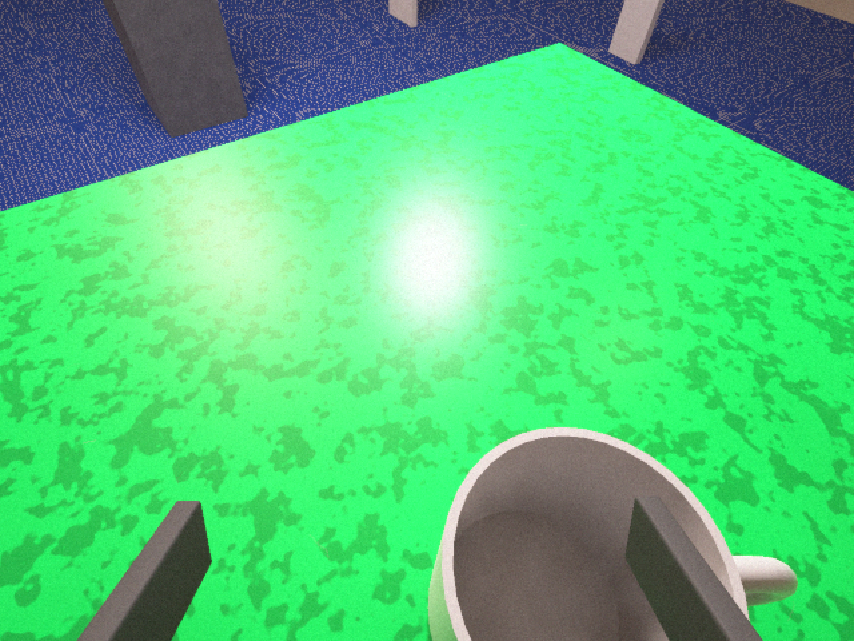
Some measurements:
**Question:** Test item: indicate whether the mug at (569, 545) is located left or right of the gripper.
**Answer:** Right.

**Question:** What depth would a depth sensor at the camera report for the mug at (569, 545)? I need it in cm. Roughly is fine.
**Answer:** 20 cm.

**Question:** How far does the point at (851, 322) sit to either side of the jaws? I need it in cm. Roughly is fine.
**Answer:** 28 cm to the right.

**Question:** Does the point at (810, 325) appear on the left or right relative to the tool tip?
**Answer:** Right.

